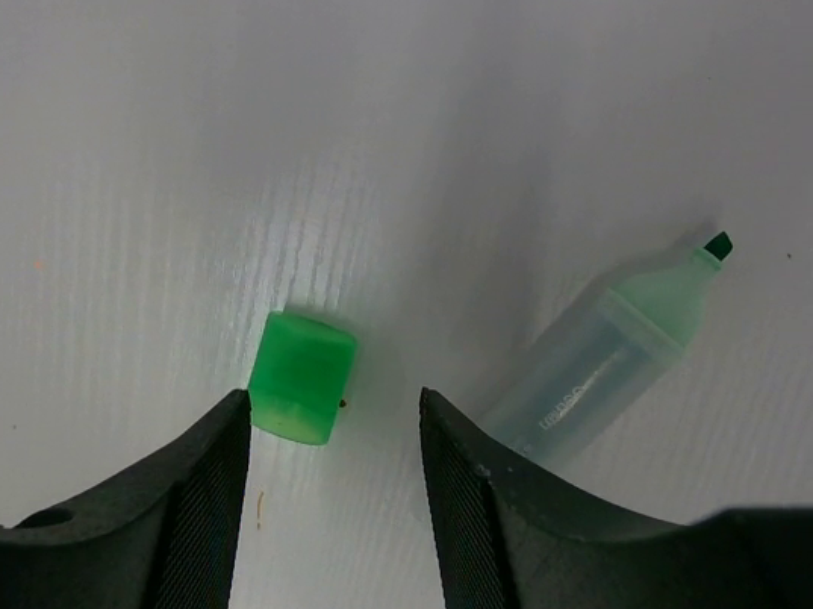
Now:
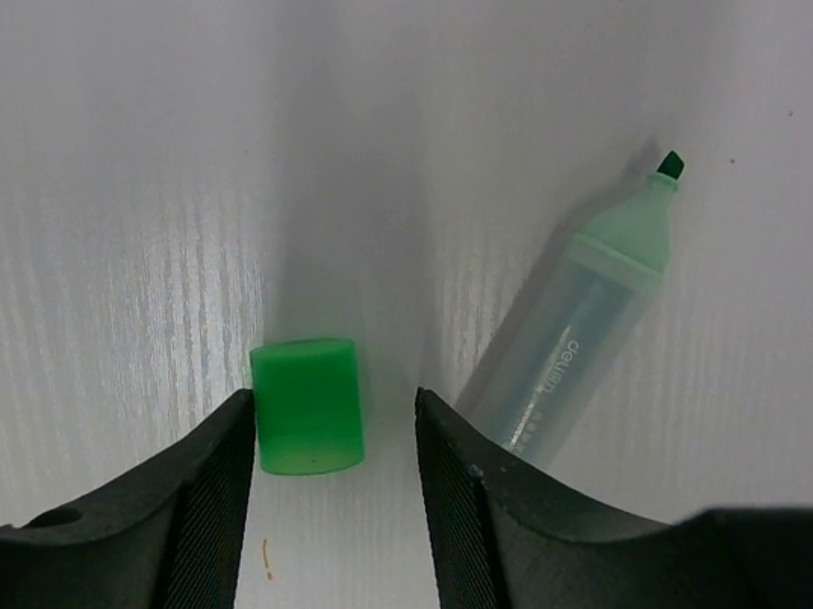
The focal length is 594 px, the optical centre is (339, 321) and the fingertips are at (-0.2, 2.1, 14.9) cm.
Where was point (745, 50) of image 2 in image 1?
out of view
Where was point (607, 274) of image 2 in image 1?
[629, 334]
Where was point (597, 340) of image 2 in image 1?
[606, 392]
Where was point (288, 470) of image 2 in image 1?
[283, 433]
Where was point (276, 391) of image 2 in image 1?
[282, 357]
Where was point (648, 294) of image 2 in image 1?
[666, 362]
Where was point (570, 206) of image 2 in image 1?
[612, 261]
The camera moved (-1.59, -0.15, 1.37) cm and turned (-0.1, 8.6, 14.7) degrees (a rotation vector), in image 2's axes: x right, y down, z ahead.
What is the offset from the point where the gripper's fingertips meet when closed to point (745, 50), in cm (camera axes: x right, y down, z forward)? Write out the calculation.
Same point in image 1: out of view, so can't triangulate
Estimated depth ≈ 13.4 cm
Right of the camera ≈ 9.3 cm
Down from the camera ≈ -6.2 cm
Offset = (right, down, depth) - fingertips = (9.3, -6.2, 13.4) - (-0.2, 2.1, 14.9) = (9.5, -8.3, -1.5) cm
Between the fingers? no
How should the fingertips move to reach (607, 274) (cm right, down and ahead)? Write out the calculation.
Same point in image 1: (629, 334)
Lens distortion: small
Without the rotation = (629, 334) rotated by (0.1, -8.6, -14.7) degrees = (520, 273)
Shift in x = 520 - 607 = -87 px
Pixels from centre = 520 - 339 = 181 px
Depth = (focal length × move right - pixels from centre × move ahead) / shift = (594 × (-1.59) - 181 × 1.37) / (-87) = (-944.46 - 247.97) / (-87) = -1192.43 / (-87) = 13.7 cm
Right of the camera = (x - centre x) × depth / focal length = (607 - 339) × 13.7 / 594 = 6.2 cm
Down from the camera = (y - centre y) × depth / focal length = (274 - 321) × 13.7 / 594 = -1.1 cm
Offset = (right, down, depth) - fingertips = (6.2, -1.1, 13.7) - (-0.2, 2.1, 14.9) = (6.4, -3.2, -1.2) cm
Between the fingers? no
